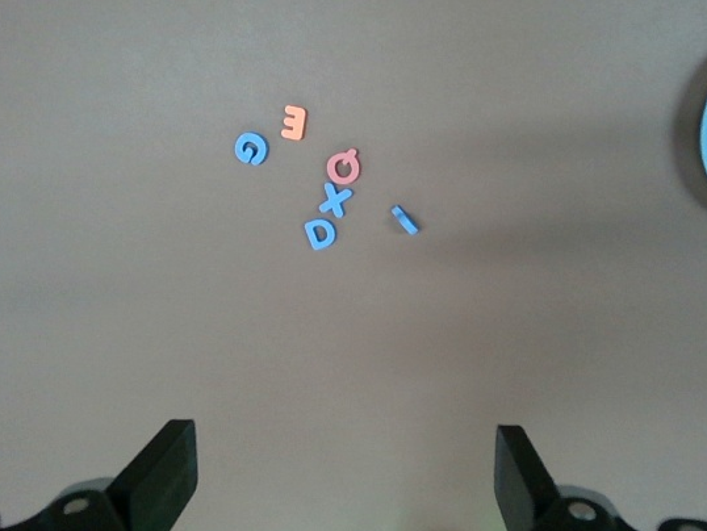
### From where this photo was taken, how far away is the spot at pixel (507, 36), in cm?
48 centimetres

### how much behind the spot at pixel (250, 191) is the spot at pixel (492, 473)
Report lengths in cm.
8 centimetres

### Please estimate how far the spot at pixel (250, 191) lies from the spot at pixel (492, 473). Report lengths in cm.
45 centimetres

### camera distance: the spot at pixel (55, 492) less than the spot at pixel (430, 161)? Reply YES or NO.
NO

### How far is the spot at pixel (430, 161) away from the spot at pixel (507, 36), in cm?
14 centimetres

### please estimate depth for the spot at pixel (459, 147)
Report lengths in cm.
51 centimetres

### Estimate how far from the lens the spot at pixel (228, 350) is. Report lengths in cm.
60 centimetres

